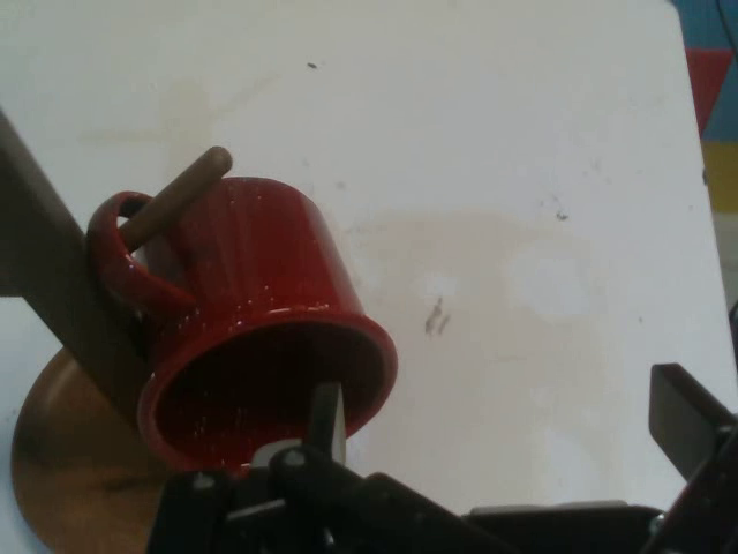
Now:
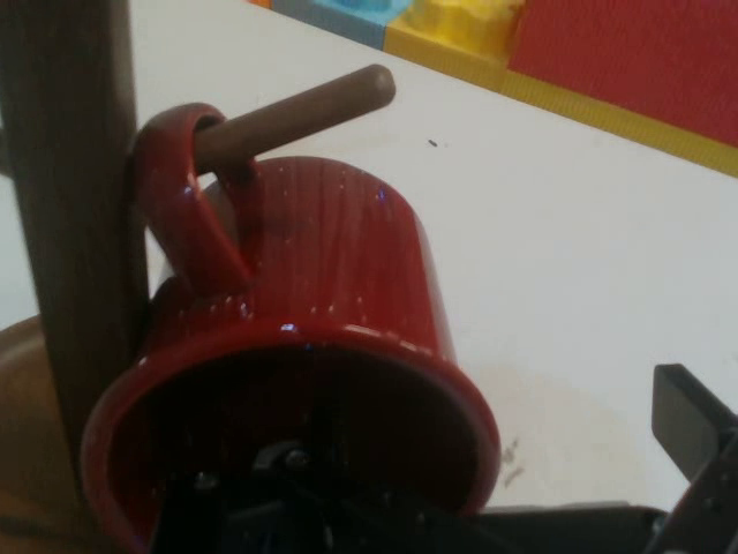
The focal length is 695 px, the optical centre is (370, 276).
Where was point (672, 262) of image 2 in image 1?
[532, 102]
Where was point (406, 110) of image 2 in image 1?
[281, 47]
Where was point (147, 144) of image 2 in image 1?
[93, 243]
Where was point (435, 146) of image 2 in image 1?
[314, 67]
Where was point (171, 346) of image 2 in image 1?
[164, 361]
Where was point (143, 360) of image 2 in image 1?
[153, 374]
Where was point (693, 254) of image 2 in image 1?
[548, 87]
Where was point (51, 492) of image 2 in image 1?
[132, 457]
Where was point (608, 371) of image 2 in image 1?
[496, 218]
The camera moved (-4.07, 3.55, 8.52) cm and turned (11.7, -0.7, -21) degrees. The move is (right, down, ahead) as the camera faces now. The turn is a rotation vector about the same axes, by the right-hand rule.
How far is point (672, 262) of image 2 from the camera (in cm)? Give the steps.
In image 1: (532, 102)
Lens distortion: small
With the camera's turn undone = (532, 102) rotated by (-11.7, 0.7, 21) degrees = (563, 313)
Disparity in x = 563 - 672 = -109 px
Pixels from centre = 563 - 370 = 193 px
Depth = (focal length * move right - pixels from centre * move ahead) / disparity = (695 * (-4.07) - 193 * 8.52) / (-109) = (-2828.65 - 1644.36) / (-109) = -4473.01 / (-109) = 41.0 cm
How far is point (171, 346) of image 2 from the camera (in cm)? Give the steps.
In image 1: (164, 361)
Lens distortion: small
With the camera's turn undone = (164, 361) rotated by (-11.7, 0.7, 21) degrees = (122, 424)
Disparity in y = 424 - 346 = 78 px
Pixels from centre = 424 - 276 = 148 px
Depth = (focal length * move down - pixels from centre * move ahead) / disparity = (695 * 3.55 - 148 * 8.52) / 78 = (2467.25 - 1260.96) / 78 = 1206.29 / 78 = 15.5 cm
